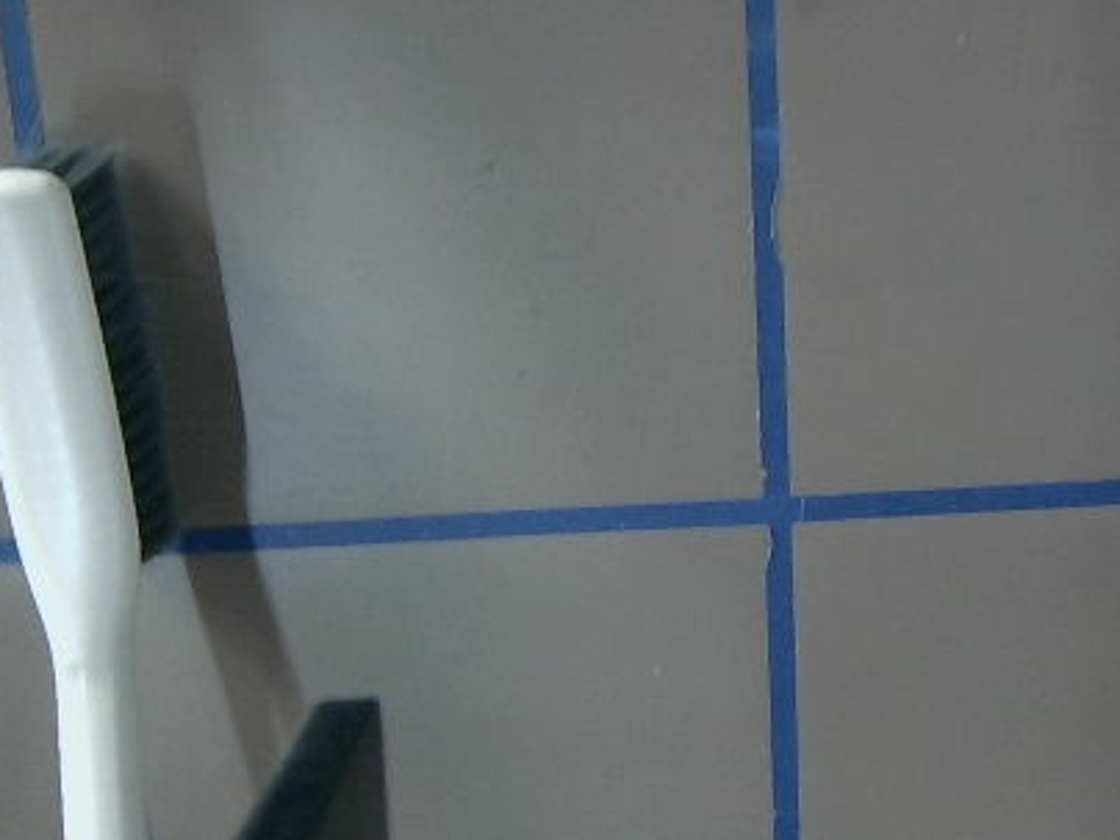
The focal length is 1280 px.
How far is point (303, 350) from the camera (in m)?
0.442
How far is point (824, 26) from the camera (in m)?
0.419
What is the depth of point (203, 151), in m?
0.427
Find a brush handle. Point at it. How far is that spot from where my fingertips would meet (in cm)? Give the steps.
Where the fingertips would meet: at (771, 728), depth ~ 16.0 cm
Brush handle: at (12, 220), depth ~ 37.3 cm
Ahead = object depth - fingertip depth = 37.3 - 16.0 = 21.3 cm
Right of the fingertips ~ -20.7 cm
Down from the fingertips ~ -6.8 cm
Distance = sqrt(ahead**2 + right**2 + down**2) = sqrt(21.3**2 + (-20.7)**2 + (-6.8)**2) = 30.5 cm
